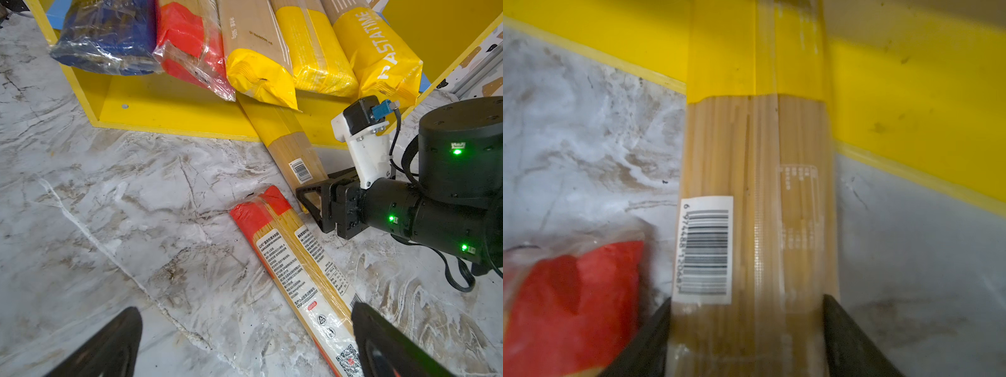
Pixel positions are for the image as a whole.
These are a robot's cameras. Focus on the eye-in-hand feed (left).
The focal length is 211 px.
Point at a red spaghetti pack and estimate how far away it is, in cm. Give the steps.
Position in the image: (293, 261)
Edge pixels: (286, 299), (336, 267)
Span in pixels = √((336 - 286)² + (299 - 267)²) = 59 px
Real span ≈ 7.8 cm
Depth = focal length · real span / span in pixels = 211 · 7.8 / 59 = 27.9 cm
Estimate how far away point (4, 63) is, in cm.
35.0
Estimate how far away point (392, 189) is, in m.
0.225
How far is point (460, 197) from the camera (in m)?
0.161
